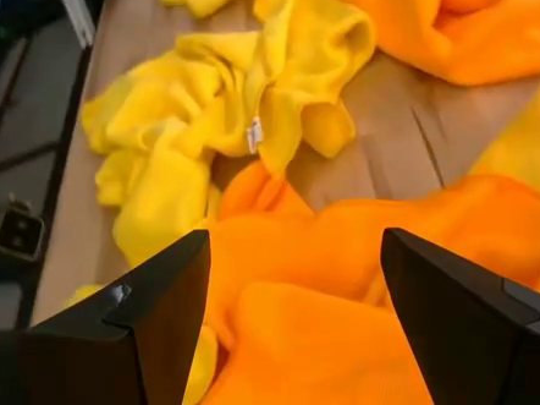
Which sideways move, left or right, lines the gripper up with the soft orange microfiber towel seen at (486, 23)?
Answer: right
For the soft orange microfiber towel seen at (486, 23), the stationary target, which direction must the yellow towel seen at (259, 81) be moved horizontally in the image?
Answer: right
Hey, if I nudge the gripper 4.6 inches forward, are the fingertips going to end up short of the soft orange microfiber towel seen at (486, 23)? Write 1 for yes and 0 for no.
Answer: 1
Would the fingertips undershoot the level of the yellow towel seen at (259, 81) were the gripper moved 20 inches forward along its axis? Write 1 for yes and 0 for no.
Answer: 0
